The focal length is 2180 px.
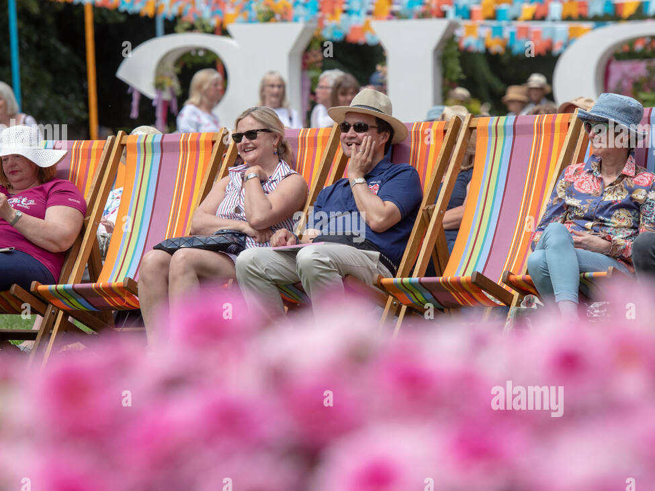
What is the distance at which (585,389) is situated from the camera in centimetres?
112

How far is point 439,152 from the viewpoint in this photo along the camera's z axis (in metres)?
8.94

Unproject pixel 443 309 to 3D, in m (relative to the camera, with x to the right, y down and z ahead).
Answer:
(0.44, 0.24, 8.26)

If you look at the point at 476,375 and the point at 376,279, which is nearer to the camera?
the point at 476,375

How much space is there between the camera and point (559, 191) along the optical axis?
8305mm

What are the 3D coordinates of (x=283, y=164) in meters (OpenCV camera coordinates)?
(-0.18, -0.34, 9.22)

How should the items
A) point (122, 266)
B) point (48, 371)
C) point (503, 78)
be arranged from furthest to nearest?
point (503, 78) → point (122, 266) → point (48, 371)

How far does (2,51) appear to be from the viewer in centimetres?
3849

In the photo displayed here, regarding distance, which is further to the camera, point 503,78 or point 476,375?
point 503,78

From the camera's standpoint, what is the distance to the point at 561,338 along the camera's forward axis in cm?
115

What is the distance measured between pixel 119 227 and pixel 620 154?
2.63m

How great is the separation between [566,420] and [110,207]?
30.9ft

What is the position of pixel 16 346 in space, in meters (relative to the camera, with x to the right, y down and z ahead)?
(-1.36, 0.44, 9.54)

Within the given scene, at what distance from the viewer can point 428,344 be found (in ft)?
3.91

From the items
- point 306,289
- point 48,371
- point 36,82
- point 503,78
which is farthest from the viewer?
point 503,78

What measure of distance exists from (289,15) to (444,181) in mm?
21761

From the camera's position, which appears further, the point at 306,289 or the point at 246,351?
the point at 306,289

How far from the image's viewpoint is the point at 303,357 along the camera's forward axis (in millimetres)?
1143

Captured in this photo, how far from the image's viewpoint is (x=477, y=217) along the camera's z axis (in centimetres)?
884

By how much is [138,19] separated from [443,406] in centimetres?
4282

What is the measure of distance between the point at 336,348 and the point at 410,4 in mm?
28915

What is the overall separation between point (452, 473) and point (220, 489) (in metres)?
0.12

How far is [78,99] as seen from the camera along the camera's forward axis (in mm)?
41205
